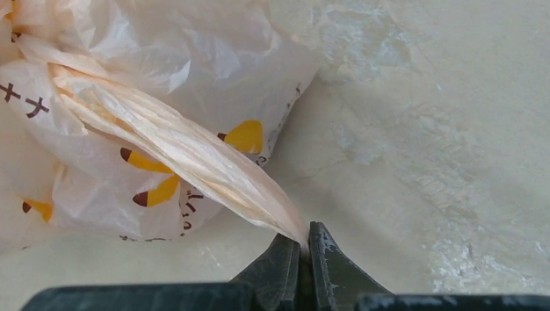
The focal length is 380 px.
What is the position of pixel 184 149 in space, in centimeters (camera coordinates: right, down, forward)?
(-3.0, -0.2, 13.2)

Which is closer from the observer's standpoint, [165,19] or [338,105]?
[165,19]

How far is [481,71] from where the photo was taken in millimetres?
271

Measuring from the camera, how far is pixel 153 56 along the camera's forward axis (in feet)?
0.542

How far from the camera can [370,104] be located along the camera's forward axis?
0.296 metres

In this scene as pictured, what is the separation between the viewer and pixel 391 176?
0.280 metres

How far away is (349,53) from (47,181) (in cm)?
22.9

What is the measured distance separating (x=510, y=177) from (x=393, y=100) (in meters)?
0.101

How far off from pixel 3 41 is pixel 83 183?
0.227 feet

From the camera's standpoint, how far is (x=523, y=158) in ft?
0.822

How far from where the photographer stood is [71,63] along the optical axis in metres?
0.164

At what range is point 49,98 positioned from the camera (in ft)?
0.538

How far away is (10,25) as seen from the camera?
0.585ft

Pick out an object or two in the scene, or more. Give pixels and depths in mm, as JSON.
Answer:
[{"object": "bag", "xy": [109, 63], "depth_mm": 159}]

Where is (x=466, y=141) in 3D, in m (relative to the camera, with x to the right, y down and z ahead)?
(0.140, -0.011, 0.266)

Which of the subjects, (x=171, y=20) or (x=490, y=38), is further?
(x=490, y=38)

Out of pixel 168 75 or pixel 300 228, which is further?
pixel 168 75

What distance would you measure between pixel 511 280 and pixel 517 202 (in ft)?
0.175
